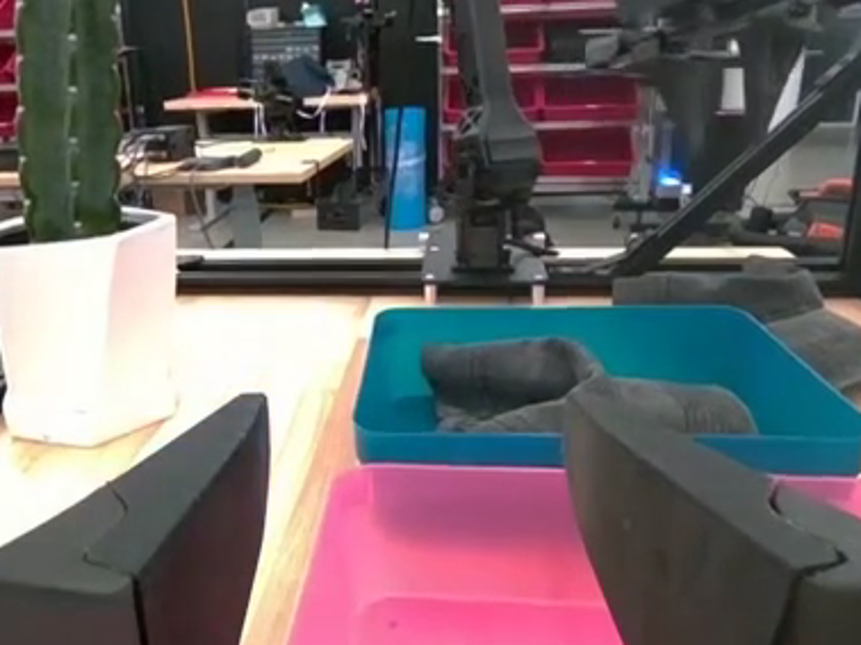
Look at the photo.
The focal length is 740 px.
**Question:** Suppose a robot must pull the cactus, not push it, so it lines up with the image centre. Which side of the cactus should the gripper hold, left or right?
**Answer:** Right

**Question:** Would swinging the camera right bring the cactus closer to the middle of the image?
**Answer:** No

